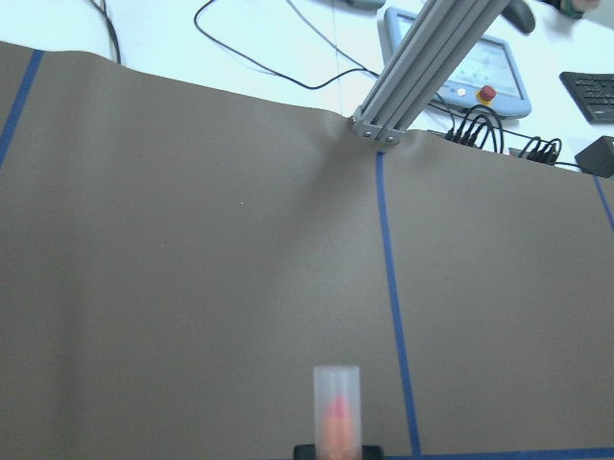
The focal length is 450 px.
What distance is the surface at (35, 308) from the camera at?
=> Roughly 352 millimeters.
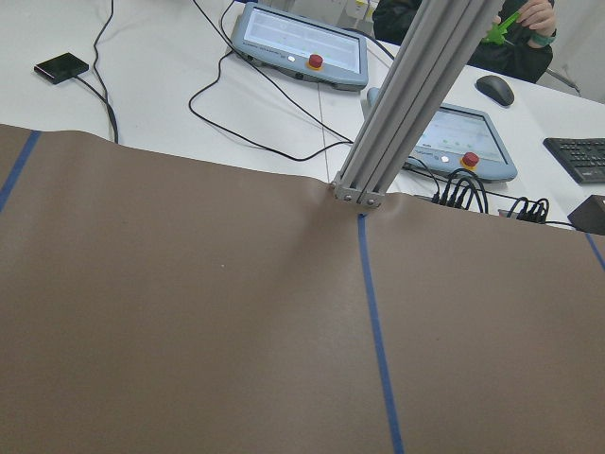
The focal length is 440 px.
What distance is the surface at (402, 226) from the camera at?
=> Roughly 586 millimeters.
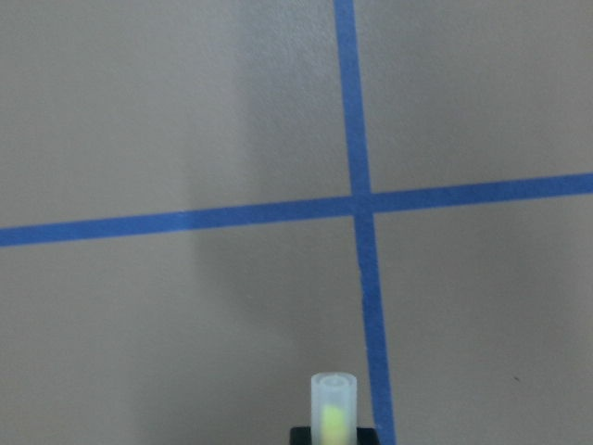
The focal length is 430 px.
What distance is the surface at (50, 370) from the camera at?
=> Roughly 228 millimeters.
